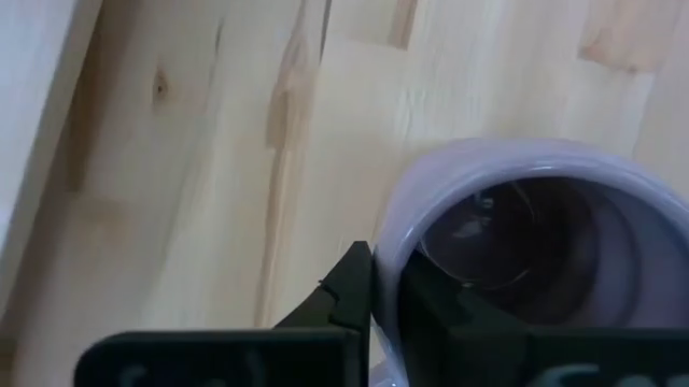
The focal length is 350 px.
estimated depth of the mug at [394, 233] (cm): 9
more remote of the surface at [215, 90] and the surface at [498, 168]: surface at [215, 90]
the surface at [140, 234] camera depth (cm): 20
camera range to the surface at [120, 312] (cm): 20
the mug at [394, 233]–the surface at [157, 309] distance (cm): 18
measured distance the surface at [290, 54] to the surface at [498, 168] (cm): 14
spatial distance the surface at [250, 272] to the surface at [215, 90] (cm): 10
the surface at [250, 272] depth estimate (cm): 20
